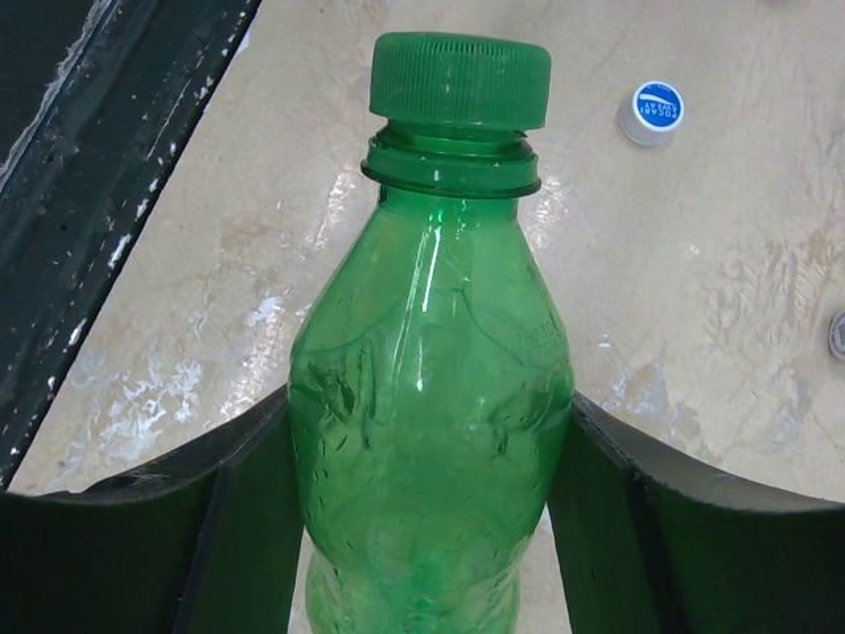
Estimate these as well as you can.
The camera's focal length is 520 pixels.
Which would survive longer if the image were gradually cropped from the right: the white cap located at (652, 112) or the green bottle located at (432, 373)?
Answer:
the green bottle
Suppose you tipped the photo onto its side so its top edge faced right. Which of the green bottle located at (432, 373) or the white cap located at (652, 112) would sit nearer the right edge?
Answer:
the white cap
If I tell someone standing where the camera is to look left of the white cap located at (652, 112) to find the green bottle located at (432, 373), is that correct advice?
Answer:
yes
